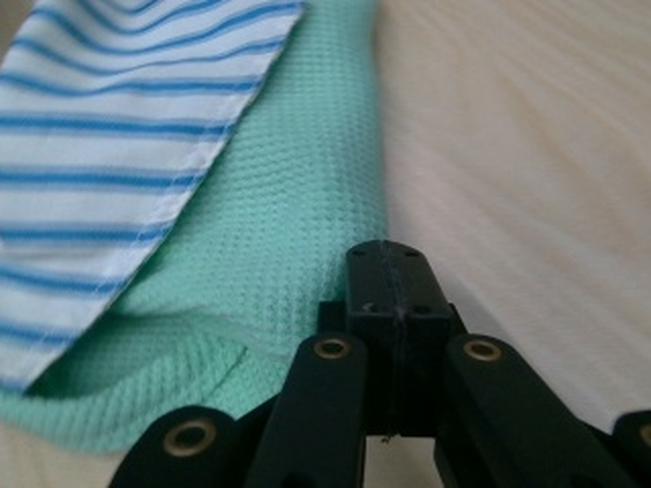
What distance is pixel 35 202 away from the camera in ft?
0.319

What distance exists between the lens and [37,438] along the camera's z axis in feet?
0.395

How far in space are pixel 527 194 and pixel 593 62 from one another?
0.055 metres

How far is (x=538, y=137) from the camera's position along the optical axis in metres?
0.132

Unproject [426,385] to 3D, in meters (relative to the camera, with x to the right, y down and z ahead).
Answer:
(0.016, 0.023, 0.072)

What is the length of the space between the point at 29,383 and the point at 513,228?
0.391ft

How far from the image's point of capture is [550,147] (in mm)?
129

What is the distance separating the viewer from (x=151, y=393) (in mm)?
90

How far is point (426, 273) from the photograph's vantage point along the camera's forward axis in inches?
3.24

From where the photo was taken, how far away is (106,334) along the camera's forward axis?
0.306 ft

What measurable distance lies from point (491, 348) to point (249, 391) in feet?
0.162

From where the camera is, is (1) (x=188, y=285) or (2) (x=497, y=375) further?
(1) (x=188, y=285)

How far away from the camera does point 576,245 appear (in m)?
0.116

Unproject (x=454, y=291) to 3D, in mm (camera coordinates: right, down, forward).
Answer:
(34, 13, 117)

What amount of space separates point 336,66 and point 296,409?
94 millimetres

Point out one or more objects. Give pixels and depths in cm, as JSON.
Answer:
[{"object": "green cloth", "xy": [293, 234], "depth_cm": 9.2}, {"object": "tabletop", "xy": [597, 153], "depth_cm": 12.6}]

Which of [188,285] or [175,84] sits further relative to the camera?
[175,84]

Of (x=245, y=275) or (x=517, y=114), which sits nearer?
(x=245, y=275)
